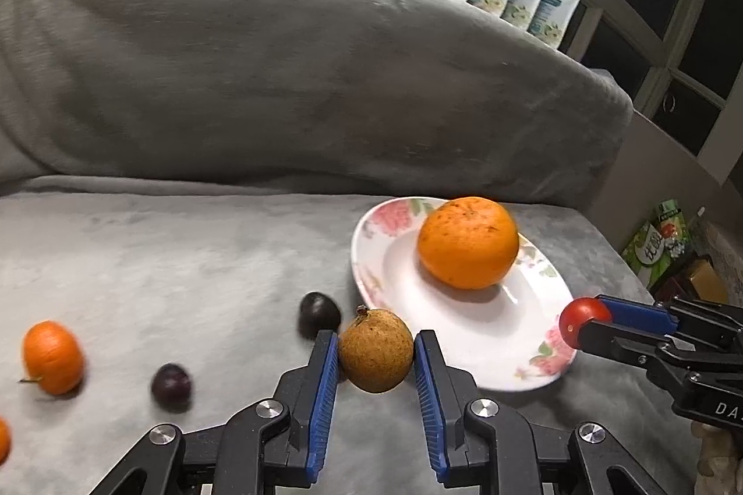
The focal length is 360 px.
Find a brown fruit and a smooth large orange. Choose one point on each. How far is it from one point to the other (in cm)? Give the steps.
Brown fruit: pixel (375, 346), depth ≈ 11.1 cm
Smooth large orange: pixel (469, 241), depth ≈ 23.0 cm
Offset in the image plane ≈ 7.1 cm
Depth offset = 23.0 − 11.1 = 11.9 cm
Total distance = √(offset in the image plane² + depth offset²) = √(7.1² + 11.9²) = 13.9 cm
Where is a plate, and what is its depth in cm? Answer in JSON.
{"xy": [498, 333], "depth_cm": 24.2}
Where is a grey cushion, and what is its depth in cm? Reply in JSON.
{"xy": [201, 283], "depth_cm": 20.3}
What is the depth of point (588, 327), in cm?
15.8
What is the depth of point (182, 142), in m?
0.237
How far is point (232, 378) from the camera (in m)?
0.167
